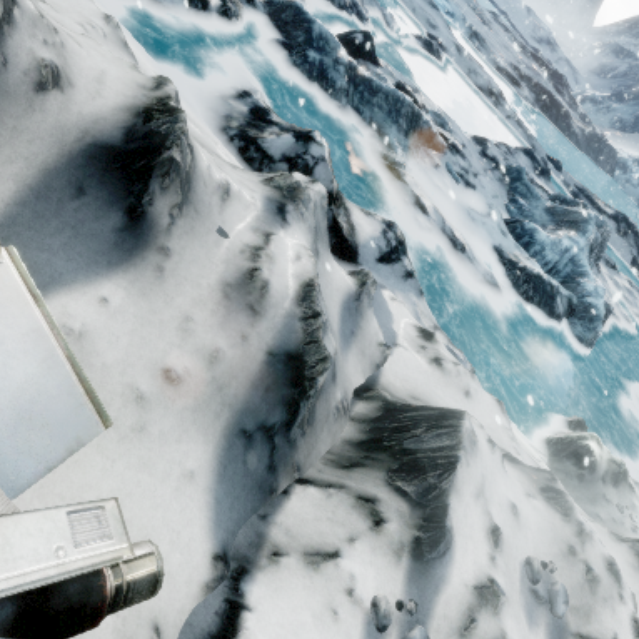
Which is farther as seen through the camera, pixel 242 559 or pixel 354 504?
pixel 354 504

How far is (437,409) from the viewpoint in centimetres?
345

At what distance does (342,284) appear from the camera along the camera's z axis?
13.7 feet

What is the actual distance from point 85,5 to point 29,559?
164 inches

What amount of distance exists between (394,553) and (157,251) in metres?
1.92

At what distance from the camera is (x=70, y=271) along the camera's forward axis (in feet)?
8.19

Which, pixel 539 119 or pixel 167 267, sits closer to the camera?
pixel 167 267

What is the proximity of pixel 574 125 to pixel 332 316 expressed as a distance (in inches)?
1276

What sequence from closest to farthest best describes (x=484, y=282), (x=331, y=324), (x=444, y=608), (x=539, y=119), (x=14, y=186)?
(x=14, y=186) < (x=444, y=608) < (x=331, y=324) < (x=484, y=282) < (x=539, y=119)

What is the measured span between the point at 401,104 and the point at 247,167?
4722 mm

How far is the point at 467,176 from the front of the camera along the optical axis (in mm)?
10359

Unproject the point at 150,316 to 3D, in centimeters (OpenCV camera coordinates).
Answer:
(-84, -3, 268)

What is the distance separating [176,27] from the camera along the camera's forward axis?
616cm

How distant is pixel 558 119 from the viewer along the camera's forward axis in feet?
93.1

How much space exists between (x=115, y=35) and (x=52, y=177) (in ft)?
7.38

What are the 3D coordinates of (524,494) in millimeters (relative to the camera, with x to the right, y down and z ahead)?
(1270, 1052, 3472)

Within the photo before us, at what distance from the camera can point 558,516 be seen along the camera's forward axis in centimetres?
348

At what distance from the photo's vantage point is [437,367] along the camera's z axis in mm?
4948

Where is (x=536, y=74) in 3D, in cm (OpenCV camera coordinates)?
(1531, -1733, 3546)

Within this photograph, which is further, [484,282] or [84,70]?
[484,282]

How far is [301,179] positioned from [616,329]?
11122 mm

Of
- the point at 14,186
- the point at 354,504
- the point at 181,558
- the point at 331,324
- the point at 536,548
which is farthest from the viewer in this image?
the point at 331,324

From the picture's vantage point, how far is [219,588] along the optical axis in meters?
2.31
